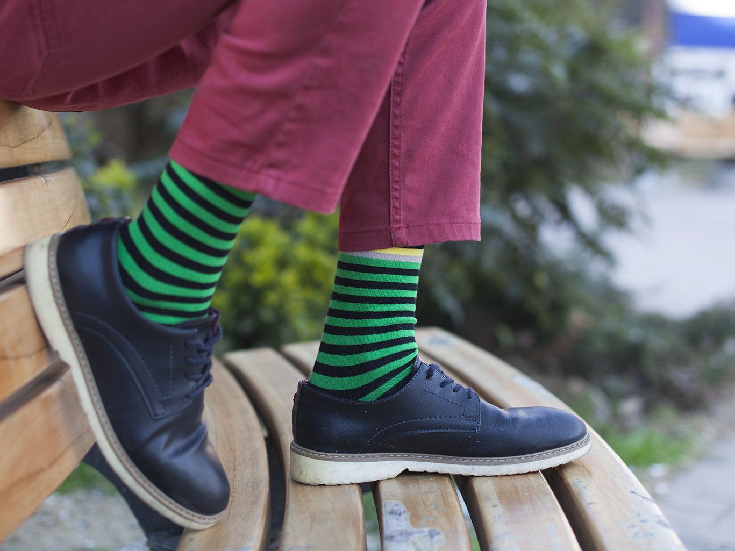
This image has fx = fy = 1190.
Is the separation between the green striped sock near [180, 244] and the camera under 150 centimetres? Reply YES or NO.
YES

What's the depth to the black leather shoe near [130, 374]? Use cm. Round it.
108 centimetres

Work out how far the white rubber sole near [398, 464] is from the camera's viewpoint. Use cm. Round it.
126 centimetres

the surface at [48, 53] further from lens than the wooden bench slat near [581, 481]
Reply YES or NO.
NO

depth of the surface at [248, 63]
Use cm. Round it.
104 centimetres

